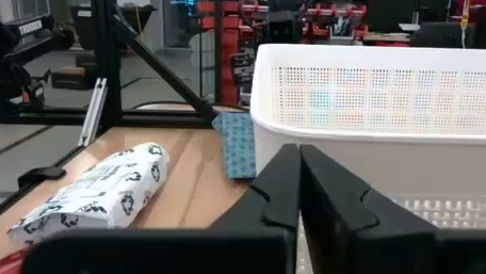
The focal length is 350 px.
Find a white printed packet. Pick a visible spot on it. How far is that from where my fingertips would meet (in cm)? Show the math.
Where the fingertips would meet: pixel (296, 157), depth ≈ 10.9 cm
White printed packet: pixel (101, 202), depth ≈ 37.0 cm
Forward = object depth - fingertip depth = 37.0 - 10.9 = 26.1 cm
Right of the fingertips ≈ -18.4 cm
Down from the fingertips ≈ 9.3 cm
Straight-line distance = sqrt(forward^2 + right^2 + down^2) = sqrt(26.1^2 + (-18.4)^2 + 9.3^2) = 33.3 cm
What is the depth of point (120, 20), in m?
0.706
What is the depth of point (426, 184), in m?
0.128
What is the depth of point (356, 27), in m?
2.147
